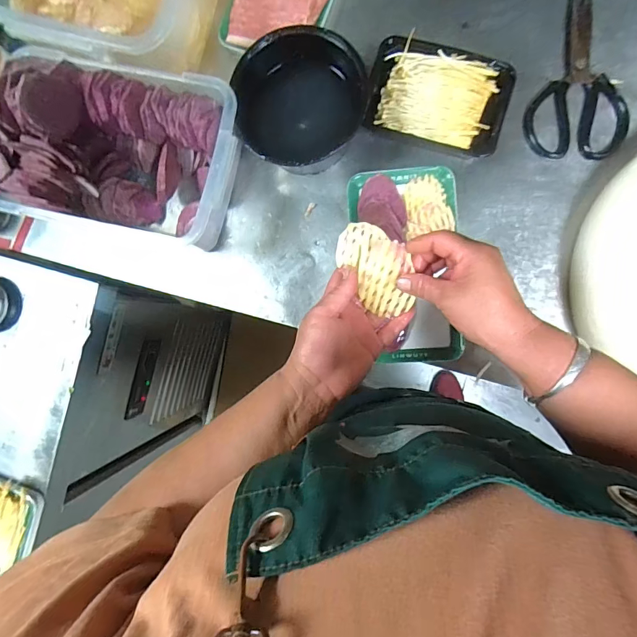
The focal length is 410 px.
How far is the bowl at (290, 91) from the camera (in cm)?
53.2
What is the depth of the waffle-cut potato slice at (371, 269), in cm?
40.4
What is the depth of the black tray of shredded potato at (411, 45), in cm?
53.0
